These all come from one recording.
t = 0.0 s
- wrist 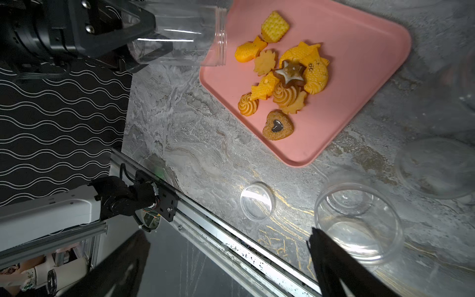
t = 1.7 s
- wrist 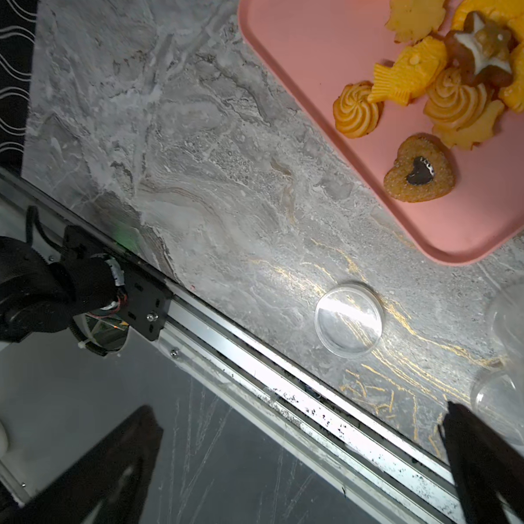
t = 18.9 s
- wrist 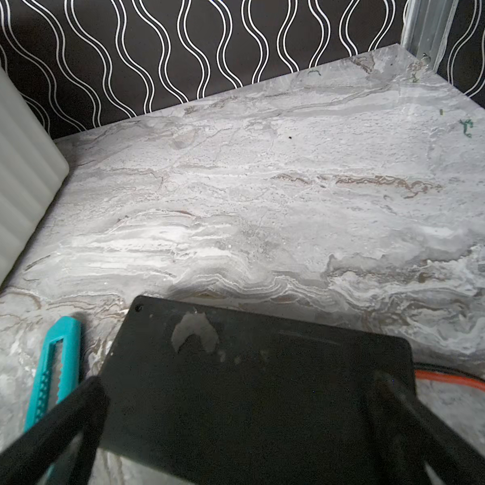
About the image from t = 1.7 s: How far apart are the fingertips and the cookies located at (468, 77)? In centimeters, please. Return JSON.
{"estimate_cm": 21.1}
